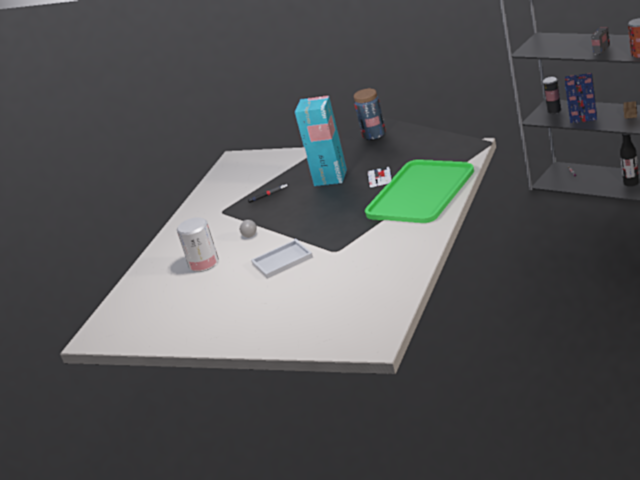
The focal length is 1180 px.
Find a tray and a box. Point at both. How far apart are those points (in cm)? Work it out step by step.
Tray: at (420, 191), depth: about 285.2 cm
Box: at (321, 140), depth: about 293.7 cm
Gap across the image: about 27.3 cm
Depth gap = 293.7 - 285.2 = 8.5 cm
Straight-line distance = sqrt(gap across the image^2 + depth gap^2) = sqrt(27.3^2 + 8.5^2) = 28.6 cm
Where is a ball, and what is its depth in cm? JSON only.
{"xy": [248, 228], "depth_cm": 283.0}
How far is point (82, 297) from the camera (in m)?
4.700
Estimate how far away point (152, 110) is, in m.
6.265
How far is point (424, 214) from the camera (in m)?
2.751
